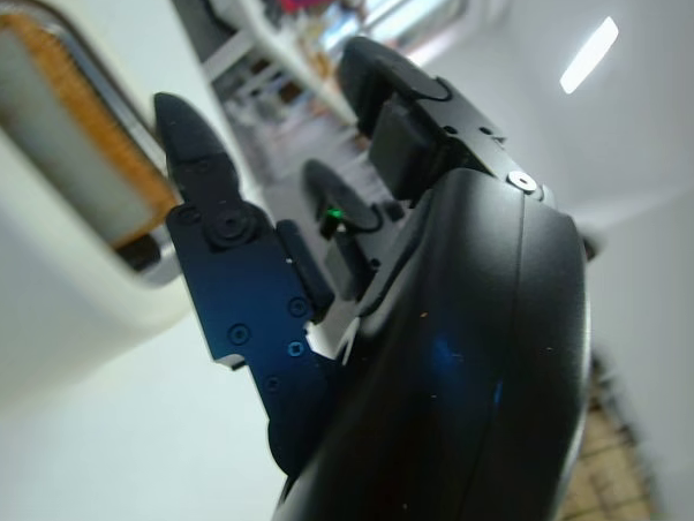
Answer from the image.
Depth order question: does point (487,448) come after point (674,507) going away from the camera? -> No
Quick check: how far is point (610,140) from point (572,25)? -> 1.0 m
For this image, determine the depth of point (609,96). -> 2.8 m
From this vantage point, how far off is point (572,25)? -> 2.8 m
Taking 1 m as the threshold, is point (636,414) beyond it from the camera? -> Yes
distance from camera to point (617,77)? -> 2.7 m
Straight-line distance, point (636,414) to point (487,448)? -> 3.9 m
